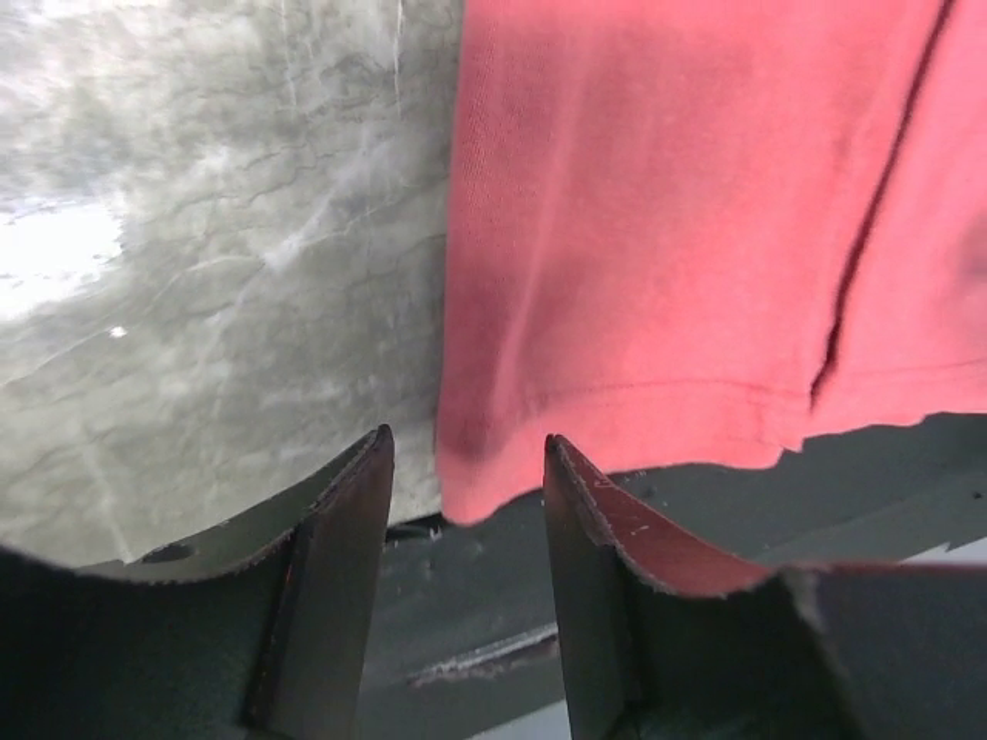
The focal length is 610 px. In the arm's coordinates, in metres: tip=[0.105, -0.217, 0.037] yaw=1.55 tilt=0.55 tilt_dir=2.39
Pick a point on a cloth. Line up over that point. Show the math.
Cloth: pixel (697, 184)
Going straight down, the gripper lands at: (436, 396)
Gap right in the image: about 0.081 m
Gap up in the image: about 0.054 m
Image right, in the arm's axes = (cos(yaw), sin(yaw)) = (cos(1.55), sin(1.55)) = (0.021, 1.000)
Image up, in the arm's axes = (-sin(yaw), cos(yaw)) = (-1.000, 0.021)
Move = gap right * image right + gap up * image up = 0.081 * (0.021, 1.000) + 0.054 * (-1.000, 0.021) = (-0.052, 0.082) m
Target = tip + move = (0.105, -0.217) + (-0.052, 0.082) = (0.053, -0.135) m
Length of the move = sqrt((-0.052)^2 + 0.082^2) = 0.097 m
Already lined up (within 0.02 m)? 0.097 >= 0.02, so no
